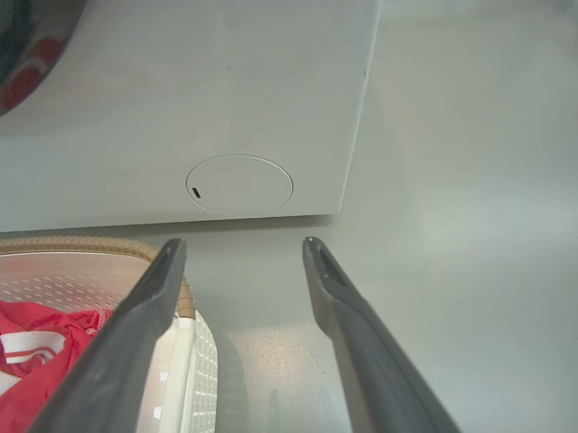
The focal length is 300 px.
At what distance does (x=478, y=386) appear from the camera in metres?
0.288

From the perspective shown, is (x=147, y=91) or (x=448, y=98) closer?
(x=147, y=91)

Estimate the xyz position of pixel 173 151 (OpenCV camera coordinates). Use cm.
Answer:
(-11.0, -6.2, 27.3)

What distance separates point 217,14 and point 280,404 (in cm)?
32.9

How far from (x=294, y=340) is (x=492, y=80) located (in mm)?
561

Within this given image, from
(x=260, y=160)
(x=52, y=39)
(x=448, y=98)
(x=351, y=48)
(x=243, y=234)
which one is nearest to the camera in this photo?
(x=52, y=39)

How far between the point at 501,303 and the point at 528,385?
0.269ft

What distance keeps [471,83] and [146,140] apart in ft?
1.825

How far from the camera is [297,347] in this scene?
0.312 meters

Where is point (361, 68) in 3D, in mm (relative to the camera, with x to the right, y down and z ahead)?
(51, -106, 227)

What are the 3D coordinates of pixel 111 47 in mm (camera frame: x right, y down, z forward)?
(-118, -113, 189)

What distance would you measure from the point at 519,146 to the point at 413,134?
14.5cm

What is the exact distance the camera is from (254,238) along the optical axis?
39.6 centimetres

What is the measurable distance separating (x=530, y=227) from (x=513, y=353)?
16.4 cm

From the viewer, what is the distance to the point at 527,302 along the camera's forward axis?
33.3 centimetres

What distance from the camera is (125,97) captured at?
0.222 meters

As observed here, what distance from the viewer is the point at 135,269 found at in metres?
0.235

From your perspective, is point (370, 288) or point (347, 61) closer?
point (347, 61)

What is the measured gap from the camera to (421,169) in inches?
17.76

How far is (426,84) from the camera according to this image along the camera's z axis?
22.30 inches

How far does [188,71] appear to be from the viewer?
0.696 feet

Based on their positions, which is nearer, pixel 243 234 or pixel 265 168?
pixel 265 168

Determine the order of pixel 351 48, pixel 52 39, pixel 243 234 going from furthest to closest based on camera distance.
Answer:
1. pixel 243 234
2. pixel 351 48
3. pixel 52 39
